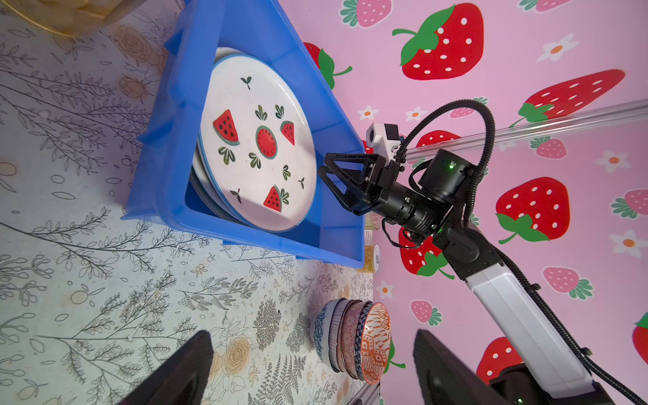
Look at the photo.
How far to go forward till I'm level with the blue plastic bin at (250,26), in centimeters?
26.0
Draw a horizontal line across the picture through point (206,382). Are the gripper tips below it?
no
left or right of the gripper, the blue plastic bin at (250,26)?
left
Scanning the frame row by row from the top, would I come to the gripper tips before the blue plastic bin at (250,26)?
no
